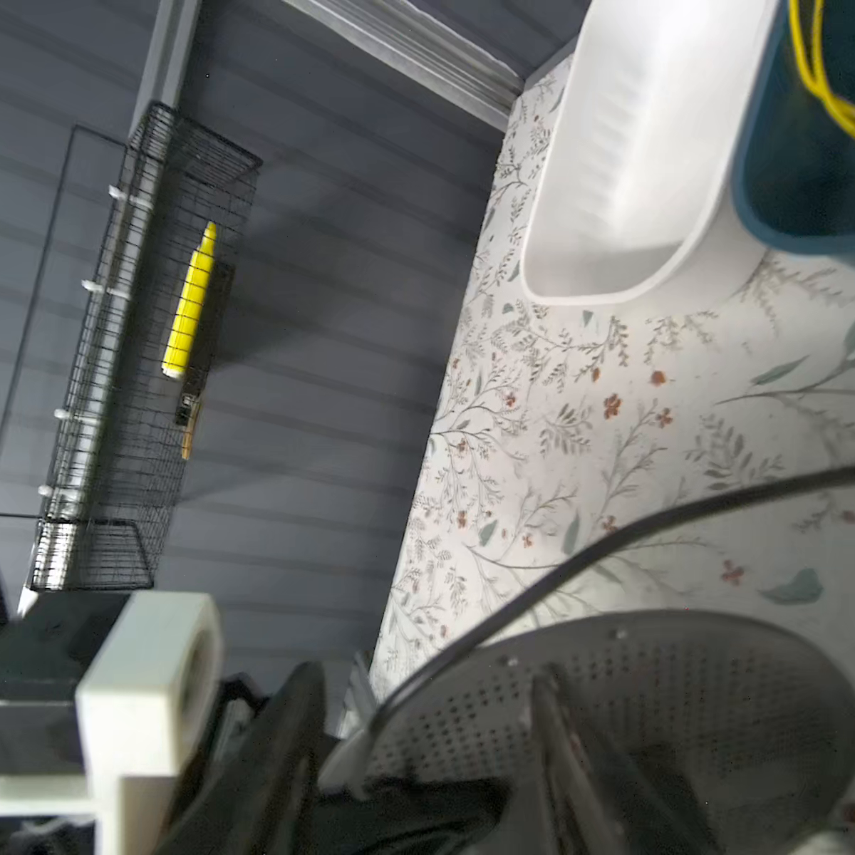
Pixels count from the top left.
**If a wipe transition reveals the image starting from the left edge, is the gripper revealed after or before the grey perforated spool located at (714, 692)?**
before

**Which way should the wrist camera pan, left or right, to bring the grey perforated spool located at (714, 692) to the middle of the image?**
right

